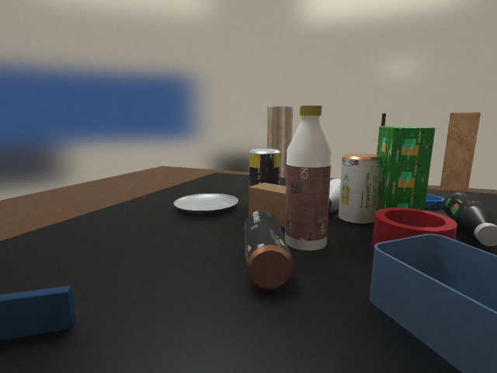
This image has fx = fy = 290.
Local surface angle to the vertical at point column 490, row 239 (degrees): 0°
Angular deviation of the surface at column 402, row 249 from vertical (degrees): 0°
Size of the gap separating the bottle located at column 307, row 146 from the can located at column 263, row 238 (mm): 10 millimeters
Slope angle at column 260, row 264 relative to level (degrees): 90°
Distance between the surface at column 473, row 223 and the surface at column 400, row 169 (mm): 127 millimeters
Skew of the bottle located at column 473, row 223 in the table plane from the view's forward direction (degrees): 22°
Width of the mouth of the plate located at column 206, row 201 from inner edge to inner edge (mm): 134 millimeters
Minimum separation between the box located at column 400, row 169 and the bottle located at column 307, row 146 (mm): 117 millimeters
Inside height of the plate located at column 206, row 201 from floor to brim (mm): 11 millimeters
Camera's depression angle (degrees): 13°
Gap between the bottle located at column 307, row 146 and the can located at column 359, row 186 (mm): 87 millimeters
